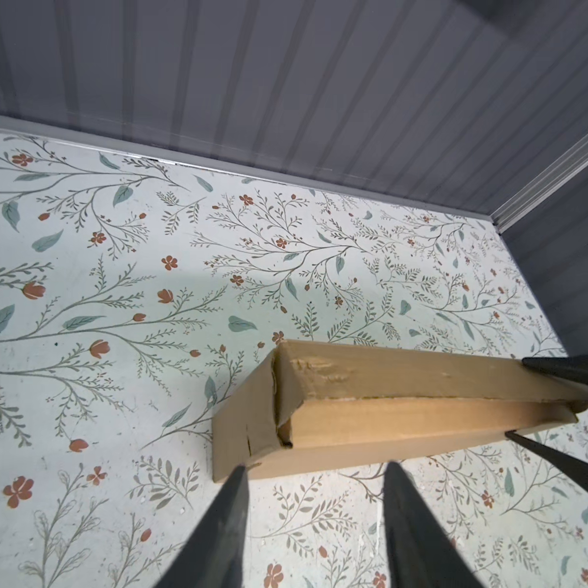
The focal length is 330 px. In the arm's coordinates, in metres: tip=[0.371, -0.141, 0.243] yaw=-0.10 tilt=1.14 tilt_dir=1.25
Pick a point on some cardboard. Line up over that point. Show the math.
Cardboard: pixel (330, 407)
Where the gripper would land: (189, 527)
Gap right in the image: about 0.040 m
Gap up in the image: about 0.044 m
Image right, in the arm's axes = (cos(yaw), sin(yaw)) = (cos(-0.10), sin(-0.10)) = (0.995, -0.100)
Image up, in the arm's axes = (-sin(yaw), cos(yaw)) = (0.100, 0.995)
Move = gap right * image right + gap up * image up = 0.040 * (0.995, -0.100) + 0.044 * (0.100, 0.995) = (0.044, 0.040) m
Goal = tip + move = (0.371, -0.141) + (0.044, 0.040) = (0.415, -0.101) m
Length of the move = sqrt(0.044^2 + 0.040^2) = 0.059 m
Already lined up (within 0.02 m)? 0.059 >= 0.02, so no
